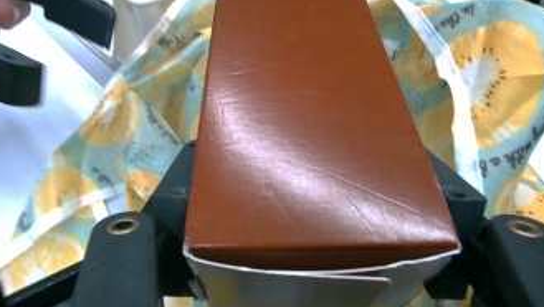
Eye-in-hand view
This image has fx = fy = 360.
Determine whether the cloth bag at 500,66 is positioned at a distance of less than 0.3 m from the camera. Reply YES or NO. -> YES
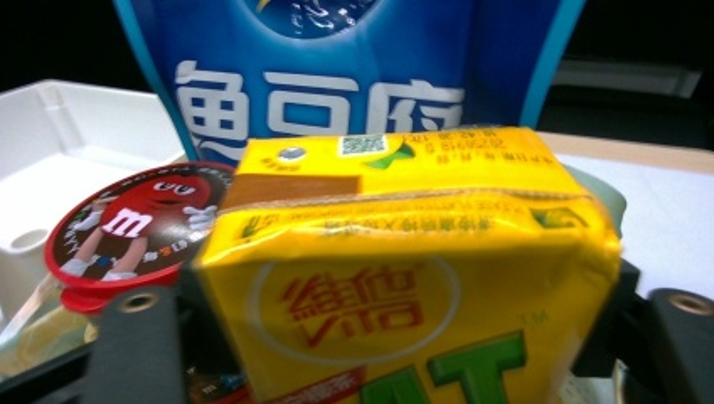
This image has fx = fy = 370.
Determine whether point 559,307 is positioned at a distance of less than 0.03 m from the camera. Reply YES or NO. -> NO
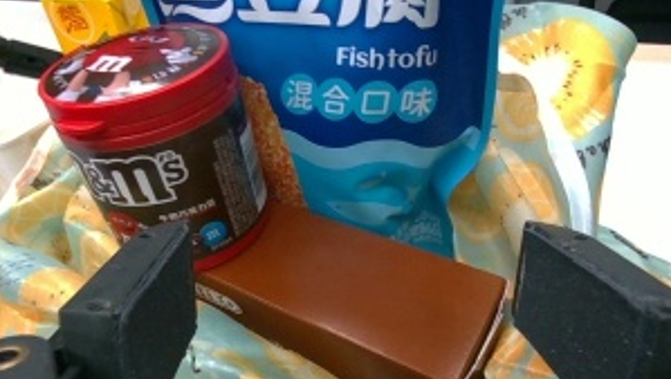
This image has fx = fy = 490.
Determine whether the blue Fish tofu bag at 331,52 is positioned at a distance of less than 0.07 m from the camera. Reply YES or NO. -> NO
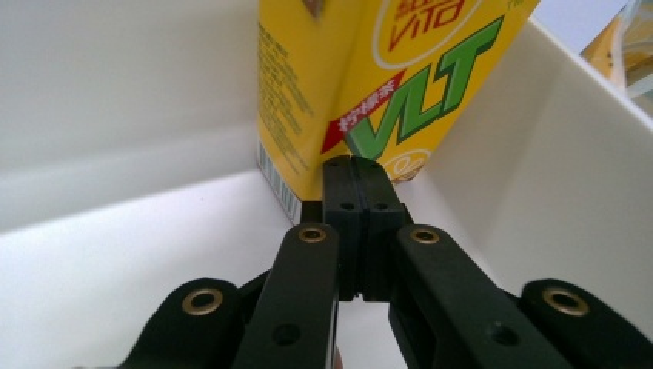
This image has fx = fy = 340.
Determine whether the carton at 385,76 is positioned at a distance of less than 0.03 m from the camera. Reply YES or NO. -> NO
